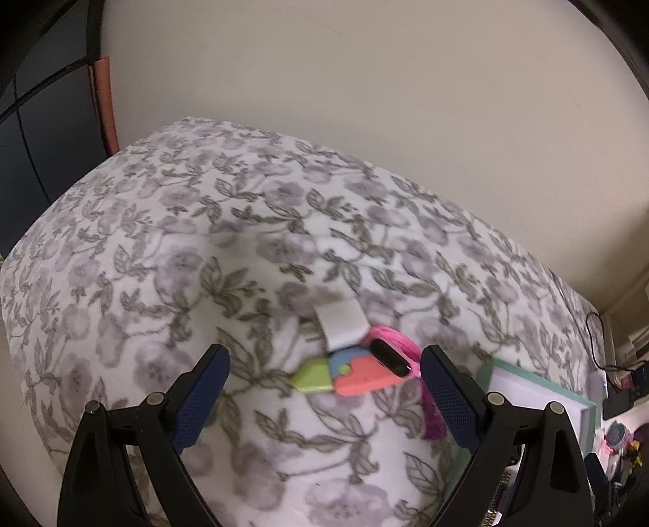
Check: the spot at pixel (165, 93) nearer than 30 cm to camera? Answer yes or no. No.
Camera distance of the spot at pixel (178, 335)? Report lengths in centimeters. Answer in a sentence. In camera coordinates, the spot at pixel (178, 335) has a depth of 21.3 cm.
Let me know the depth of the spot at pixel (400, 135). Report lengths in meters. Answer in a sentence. The z-distance from the camera to the spot at pixel (400, 135) is 0.407 m.
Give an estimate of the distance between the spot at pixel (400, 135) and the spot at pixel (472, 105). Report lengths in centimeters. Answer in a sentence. The spot at pixel (400, 135) and the spot at pixel (472, 105) sit about 15.9 cm from each other.
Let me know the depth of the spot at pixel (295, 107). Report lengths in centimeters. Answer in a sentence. The estimated depth of the spot at pixel (295, 107) from the camera is 45.8 cm.
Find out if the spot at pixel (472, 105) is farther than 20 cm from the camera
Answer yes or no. Yes.
